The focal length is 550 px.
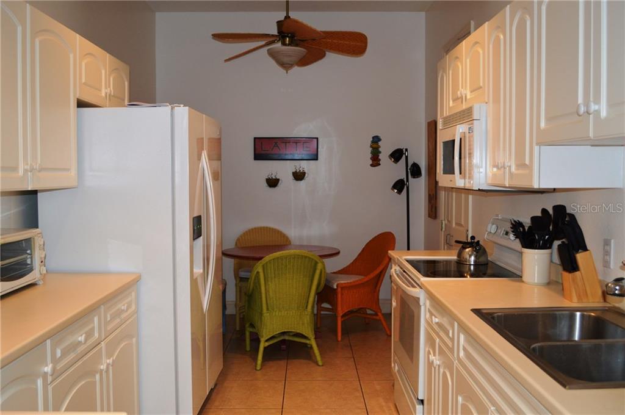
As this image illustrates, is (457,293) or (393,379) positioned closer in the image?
(457,293)

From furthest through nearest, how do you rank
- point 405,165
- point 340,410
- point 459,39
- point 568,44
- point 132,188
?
point 405,165, point 459,39, point 340,410, point 132,188, point 568,44

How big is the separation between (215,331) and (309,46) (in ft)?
6.47

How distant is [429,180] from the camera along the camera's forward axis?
519 cm

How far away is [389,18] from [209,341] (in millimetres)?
3745

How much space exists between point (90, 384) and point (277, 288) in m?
1.79

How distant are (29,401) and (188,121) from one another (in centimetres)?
154

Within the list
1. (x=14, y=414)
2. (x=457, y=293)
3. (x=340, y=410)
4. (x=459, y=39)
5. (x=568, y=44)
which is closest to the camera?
(x=14, y=414)

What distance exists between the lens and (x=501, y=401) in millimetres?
1561

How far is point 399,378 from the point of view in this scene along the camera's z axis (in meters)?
3.17

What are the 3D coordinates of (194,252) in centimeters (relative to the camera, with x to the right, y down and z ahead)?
(-65, 25, 299)

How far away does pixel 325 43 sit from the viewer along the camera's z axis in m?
3.63

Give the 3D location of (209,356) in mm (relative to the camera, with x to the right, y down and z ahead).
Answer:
(-623, 904, 3307)

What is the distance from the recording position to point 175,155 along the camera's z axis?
281 cm

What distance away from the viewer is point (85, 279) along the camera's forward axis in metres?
2.65

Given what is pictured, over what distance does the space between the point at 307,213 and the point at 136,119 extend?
293cm

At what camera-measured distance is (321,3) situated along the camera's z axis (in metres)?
5.22

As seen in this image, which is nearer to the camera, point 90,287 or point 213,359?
point 90,287

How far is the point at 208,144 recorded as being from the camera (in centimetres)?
324

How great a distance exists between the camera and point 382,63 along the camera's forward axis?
18.0 ft

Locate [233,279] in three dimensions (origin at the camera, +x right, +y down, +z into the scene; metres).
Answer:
(-0.82, 0.75, 5.64)

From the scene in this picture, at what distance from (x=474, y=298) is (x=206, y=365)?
1.73 m

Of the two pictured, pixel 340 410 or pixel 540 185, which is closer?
pixel 540 185
